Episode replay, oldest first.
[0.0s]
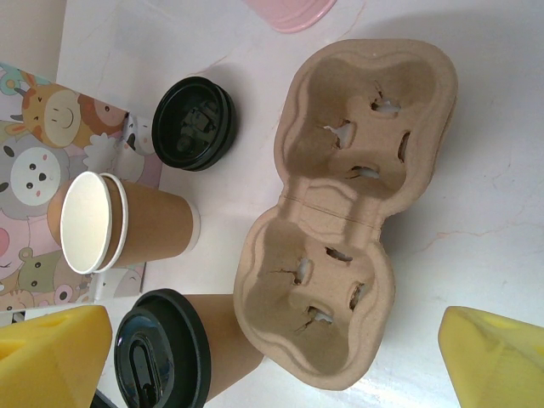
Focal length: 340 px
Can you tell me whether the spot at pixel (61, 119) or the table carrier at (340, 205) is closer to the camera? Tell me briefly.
The table carrier at (340, 205) is in front.
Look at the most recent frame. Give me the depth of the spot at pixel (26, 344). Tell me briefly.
I'd say 2.7 in.
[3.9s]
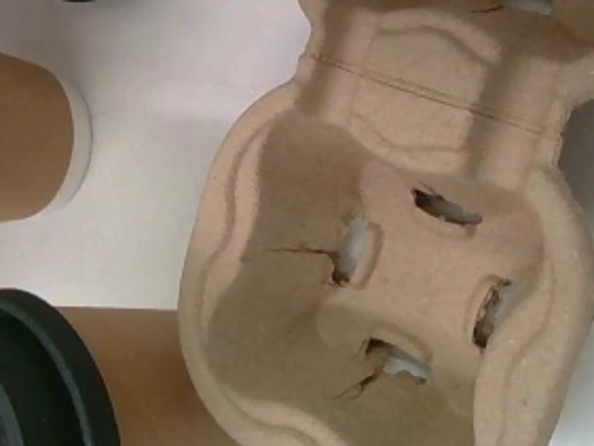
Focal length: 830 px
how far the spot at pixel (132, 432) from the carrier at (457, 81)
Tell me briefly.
The distance is about 4.7 in.
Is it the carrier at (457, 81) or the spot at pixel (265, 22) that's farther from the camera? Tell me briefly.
That would be the spot at pixel (265, 22).
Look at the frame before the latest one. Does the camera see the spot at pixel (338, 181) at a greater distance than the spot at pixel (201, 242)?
No.
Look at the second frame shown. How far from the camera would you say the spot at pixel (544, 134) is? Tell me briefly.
About 7.3 in from the camera.
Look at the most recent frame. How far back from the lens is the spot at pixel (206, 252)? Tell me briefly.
Around 9.3 in.
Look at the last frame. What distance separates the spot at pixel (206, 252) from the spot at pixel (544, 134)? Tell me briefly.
Straight line: 3.9 in.
